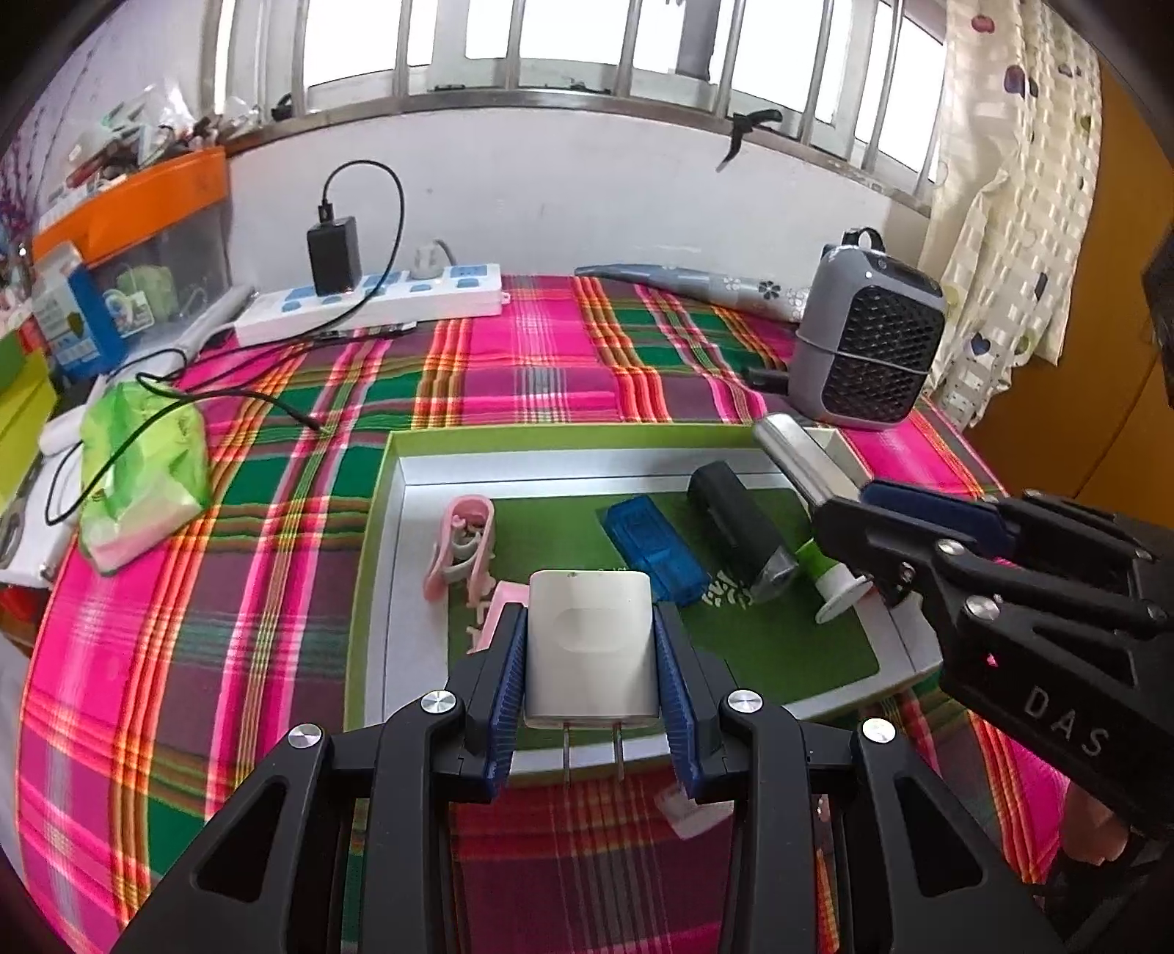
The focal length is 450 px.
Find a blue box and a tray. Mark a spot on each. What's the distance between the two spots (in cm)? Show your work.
Blue box: at (650, 547), depth ≈ 18.5 cm
Tray: at (382, 557), depth ≈ 16.7 cm
Gap across the image ≈ 10.8 cm
Depth gap = 18.5 - 16.7 = 1.8 cm
Distance = √(gap across the image² + depth gap²) = √(10.8² + 1.8²) = 10.9 cm
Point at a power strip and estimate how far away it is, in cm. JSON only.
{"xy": [374, 301], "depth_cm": 32.0}
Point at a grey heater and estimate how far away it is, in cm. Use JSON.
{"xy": [866, 330], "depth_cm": 23.4}
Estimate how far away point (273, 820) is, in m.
0.05
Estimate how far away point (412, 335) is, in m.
0.33
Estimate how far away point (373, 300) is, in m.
0.32
